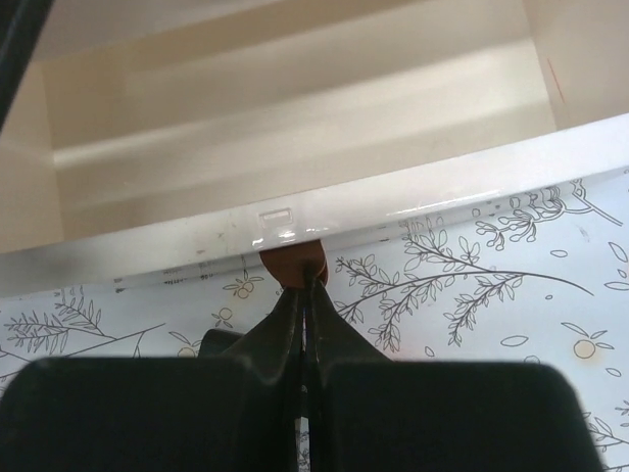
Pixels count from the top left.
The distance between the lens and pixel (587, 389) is 16.9 centimeters.
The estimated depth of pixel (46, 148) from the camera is 19.9 centimeters.
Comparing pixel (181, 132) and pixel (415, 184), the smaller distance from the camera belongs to pixel (415, 184).
